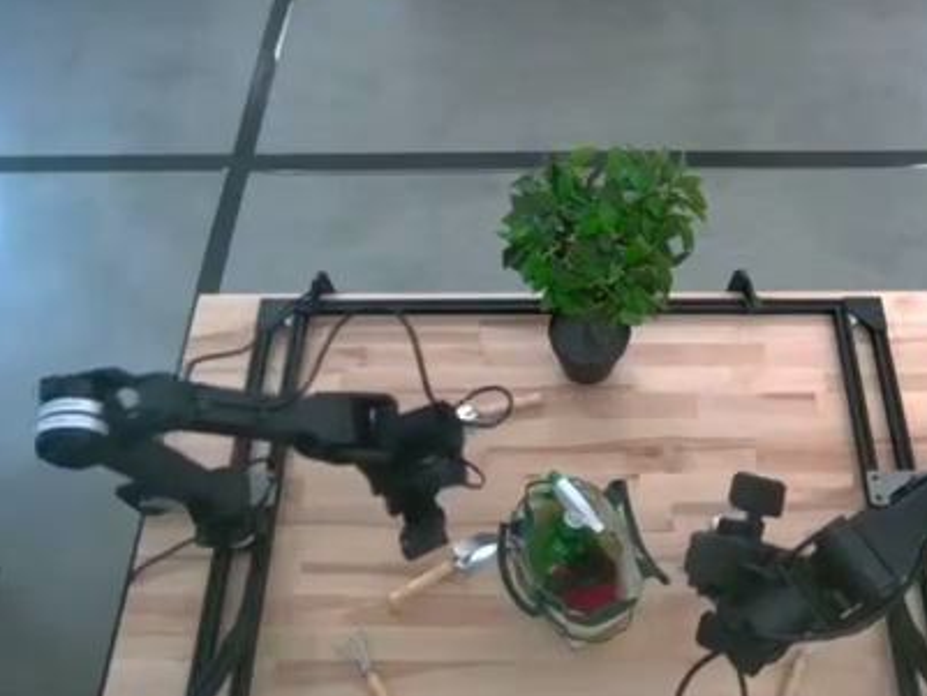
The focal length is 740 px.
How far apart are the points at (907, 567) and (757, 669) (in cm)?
15.3
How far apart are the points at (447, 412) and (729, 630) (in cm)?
39.5
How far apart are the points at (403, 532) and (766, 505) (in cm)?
42.1
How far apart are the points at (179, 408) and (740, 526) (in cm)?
56.7
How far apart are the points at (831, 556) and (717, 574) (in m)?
0.127
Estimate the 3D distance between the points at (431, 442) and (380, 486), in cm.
10.0
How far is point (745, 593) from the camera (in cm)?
72.3
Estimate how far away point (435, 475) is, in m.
0.902
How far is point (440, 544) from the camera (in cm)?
87.6
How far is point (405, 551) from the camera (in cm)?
86.9
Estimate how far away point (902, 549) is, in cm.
61.0
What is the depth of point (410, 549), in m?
0.868
